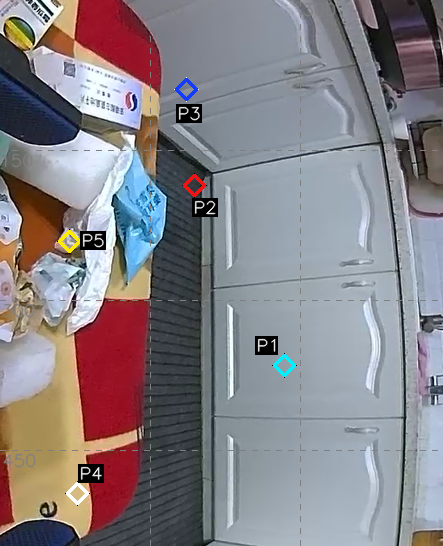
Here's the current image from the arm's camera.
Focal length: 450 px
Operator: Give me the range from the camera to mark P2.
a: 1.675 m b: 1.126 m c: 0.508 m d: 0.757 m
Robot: a
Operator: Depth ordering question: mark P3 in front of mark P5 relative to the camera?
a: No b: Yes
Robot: a
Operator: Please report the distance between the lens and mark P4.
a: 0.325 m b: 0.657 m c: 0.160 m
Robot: a
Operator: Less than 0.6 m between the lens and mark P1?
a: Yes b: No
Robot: b
